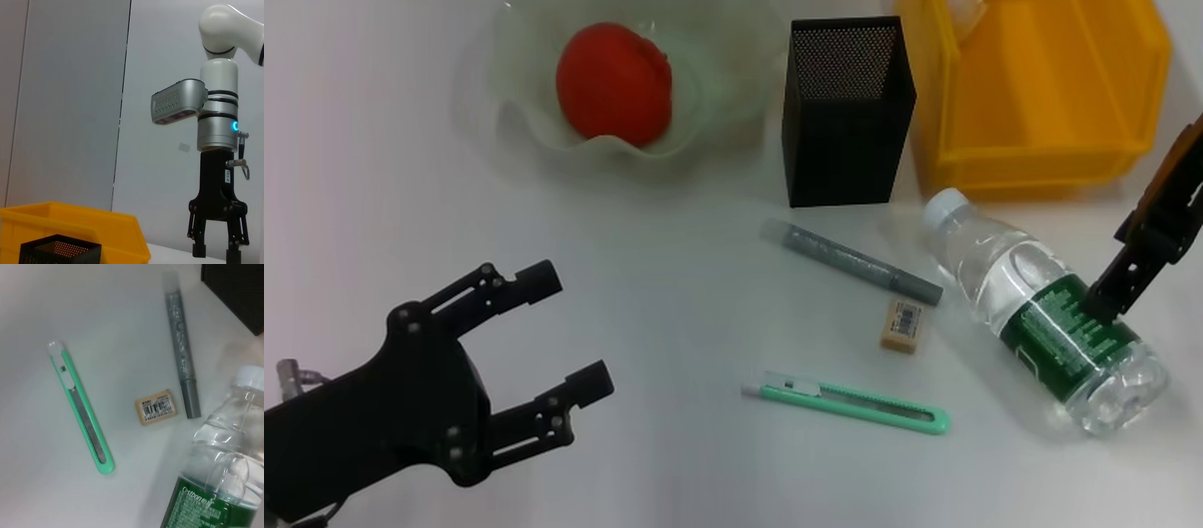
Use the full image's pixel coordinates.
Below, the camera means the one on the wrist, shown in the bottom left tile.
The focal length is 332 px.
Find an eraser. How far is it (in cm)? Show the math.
Position in the image: (157, 407)
Edges: (137, 413), (173, 401)
Span in the image = √((173 - 137)² + (413 - 401)²) = 38 px
Real span ≈ 3.2 cm
Depth = focal length × real span / span in the image = 332 × 3.2 / 38 = 28.0 cm
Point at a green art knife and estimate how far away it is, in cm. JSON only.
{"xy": [81, 415], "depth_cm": 29.5}
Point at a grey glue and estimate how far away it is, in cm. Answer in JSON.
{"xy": [182, 372], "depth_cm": 28.2}
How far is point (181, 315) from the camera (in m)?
0.287
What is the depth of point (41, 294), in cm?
31.8
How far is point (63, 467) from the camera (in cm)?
29.6
